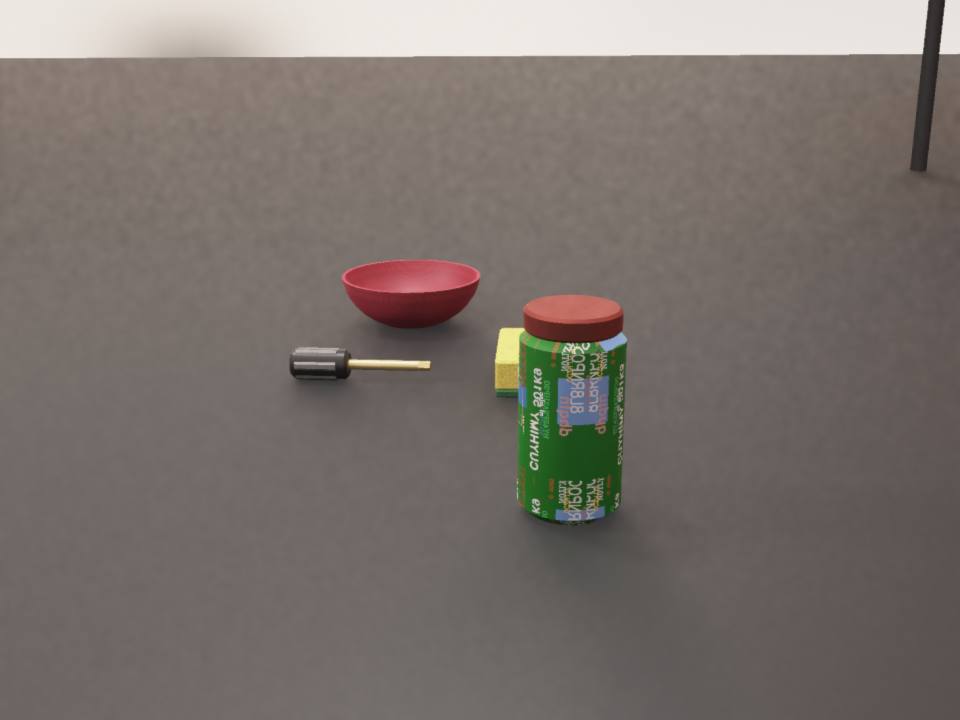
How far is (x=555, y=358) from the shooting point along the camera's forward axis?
0.717 meters

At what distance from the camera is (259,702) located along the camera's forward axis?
22.47 inches

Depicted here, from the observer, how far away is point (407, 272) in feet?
4.127

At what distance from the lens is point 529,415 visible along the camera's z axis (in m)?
0.740

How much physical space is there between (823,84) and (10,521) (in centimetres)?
355.3

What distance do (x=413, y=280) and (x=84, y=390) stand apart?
38.2 cm

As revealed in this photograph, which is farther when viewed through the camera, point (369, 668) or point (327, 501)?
point (327, 501)

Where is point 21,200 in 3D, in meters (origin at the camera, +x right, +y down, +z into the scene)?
(-0.722, -0.251, 1.869)

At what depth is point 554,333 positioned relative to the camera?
715 mm

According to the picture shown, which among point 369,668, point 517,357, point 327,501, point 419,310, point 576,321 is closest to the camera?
point 369,668

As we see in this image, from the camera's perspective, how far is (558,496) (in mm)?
743

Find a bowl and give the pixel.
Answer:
(411, 280)

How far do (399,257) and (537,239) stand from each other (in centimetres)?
20.6

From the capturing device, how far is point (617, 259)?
1467 millimetres

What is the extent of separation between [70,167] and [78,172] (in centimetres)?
6.9

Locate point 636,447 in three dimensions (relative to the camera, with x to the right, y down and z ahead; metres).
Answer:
(0.116, 0.065, 0.880)

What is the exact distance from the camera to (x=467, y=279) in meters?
1.226

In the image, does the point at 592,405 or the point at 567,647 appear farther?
the point at 592,405
